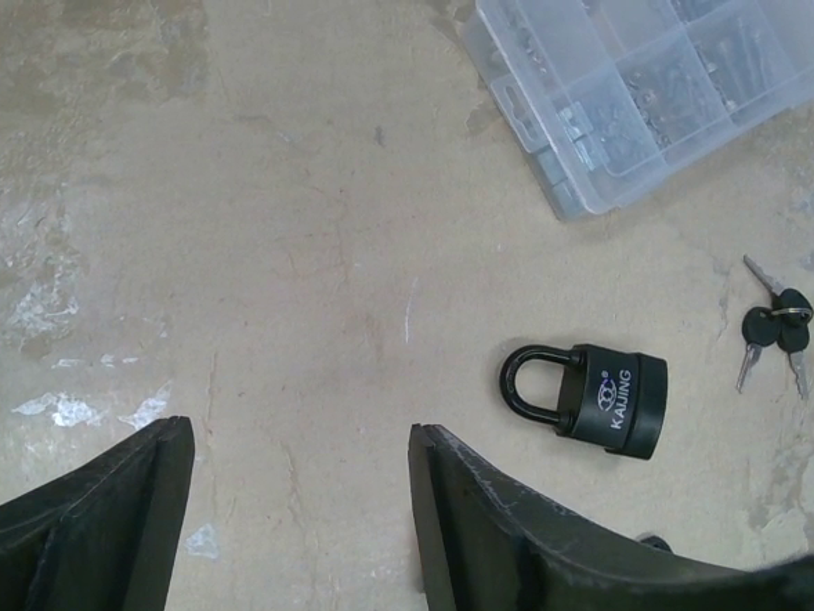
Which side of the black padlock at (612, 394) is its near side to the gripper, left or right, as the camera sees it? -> left
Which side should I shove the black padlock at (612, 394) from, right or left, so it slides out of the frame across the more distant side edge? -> right
